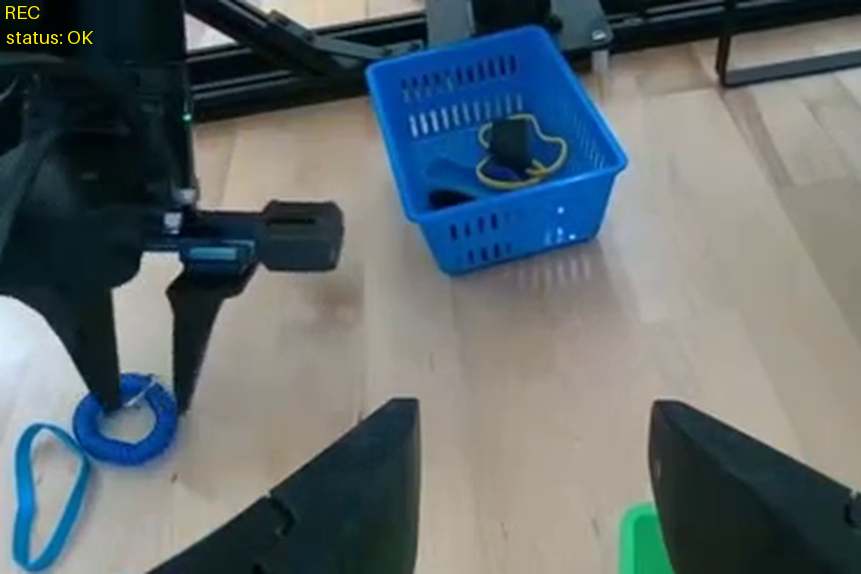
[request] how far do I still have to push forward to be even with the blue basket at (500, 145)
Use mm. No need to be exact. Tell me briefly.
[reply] 358 mm more.
